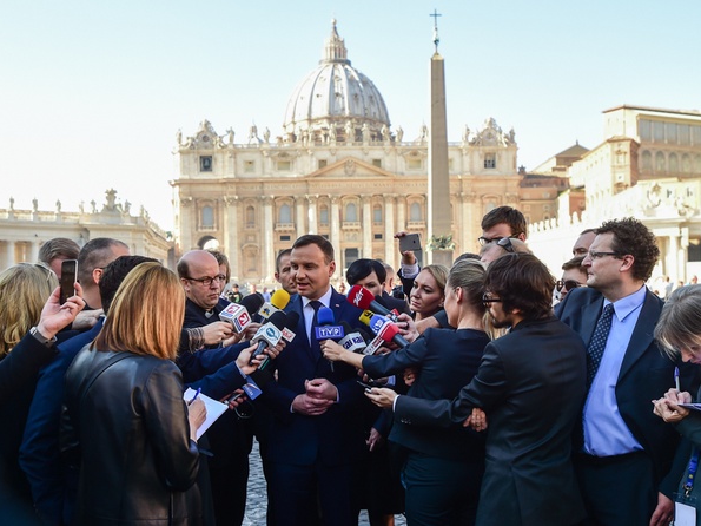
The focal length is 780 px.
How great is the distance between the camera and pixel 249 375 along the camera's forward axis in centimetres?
418

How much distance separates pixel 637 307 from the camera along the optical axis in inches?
150

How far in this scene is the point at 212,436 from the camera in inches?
186

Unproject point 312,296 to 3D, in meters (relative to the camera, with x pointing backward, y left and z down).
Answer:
(-4.62, 0.22, 0.20)

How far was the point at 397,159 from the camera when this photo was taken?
75.6 meters

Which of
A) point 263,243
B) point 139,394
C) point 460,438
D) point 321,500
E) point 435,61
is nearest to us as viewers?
point 139,394

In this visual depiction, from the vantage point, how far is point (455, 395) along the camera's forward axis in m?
3.74

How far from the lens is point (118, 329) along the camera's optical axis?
3.12m

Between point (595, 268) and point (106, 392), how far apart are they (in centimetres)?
237

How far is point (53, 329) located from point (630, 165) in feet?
196

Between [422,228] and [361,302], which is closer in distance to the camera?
[361,302]

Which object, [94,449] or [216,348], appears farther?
[216,348]

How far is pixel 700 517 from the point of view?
127 inches

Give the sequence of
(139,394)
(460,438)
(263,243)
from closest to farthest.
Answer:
(139,394), (460,438), (263,243)

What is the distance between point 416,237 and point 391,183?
68.2 meters

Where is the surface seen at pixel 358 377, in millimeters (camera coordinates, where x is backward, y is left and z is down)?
(-4539, -48, 670)

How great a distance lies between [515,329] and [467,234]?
73.0m

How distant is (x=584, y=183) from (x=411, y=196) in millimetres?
16088

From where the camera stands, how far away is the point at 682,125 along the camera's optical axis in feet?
205

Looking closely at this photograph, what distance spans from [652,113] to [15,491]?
2536 inches

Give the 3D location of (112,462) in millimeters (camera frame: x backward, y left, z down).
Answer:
(-3051, 933, 783)

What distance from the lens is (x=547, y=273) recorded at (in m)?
3.53

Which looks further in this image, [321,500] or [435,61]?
[435,61]
